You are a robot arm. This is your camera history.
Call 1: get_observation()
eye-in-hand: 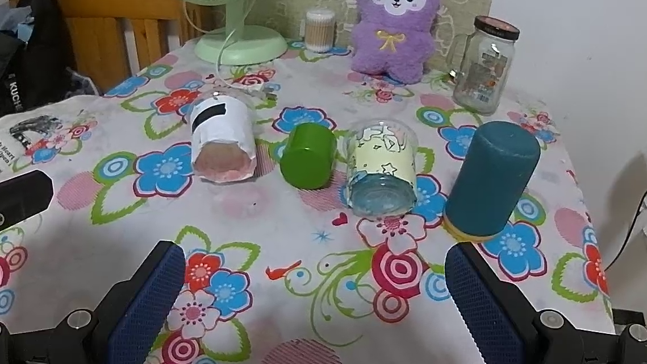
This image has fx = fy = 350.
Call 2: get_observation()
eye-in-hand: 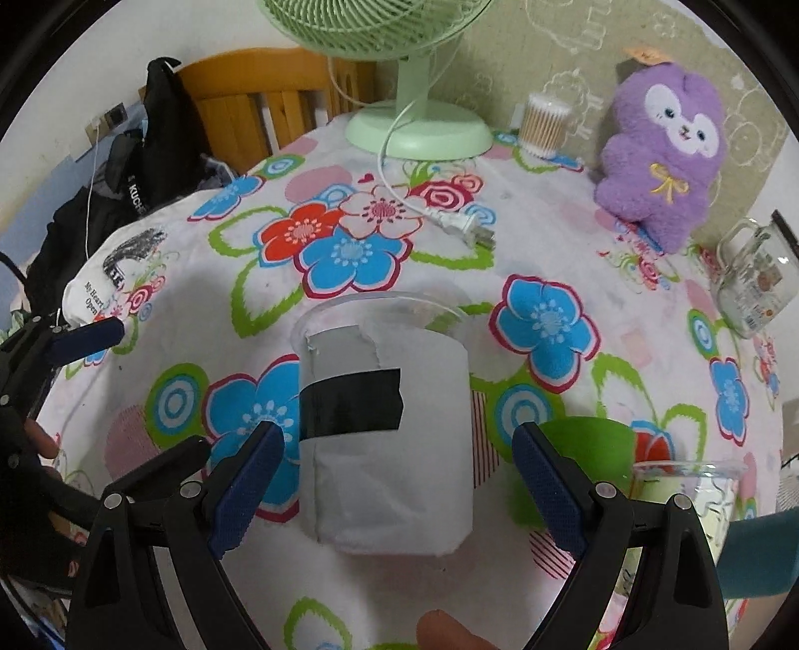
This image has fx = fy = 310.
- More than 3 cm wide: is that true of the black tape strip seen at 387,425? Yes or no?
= No
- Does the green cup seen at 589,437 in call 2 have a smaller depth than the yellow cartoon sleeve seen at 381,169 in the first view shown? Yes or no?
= Yes
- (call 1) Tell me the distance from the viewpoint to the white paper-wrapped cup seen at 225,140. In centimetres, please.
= 30.2
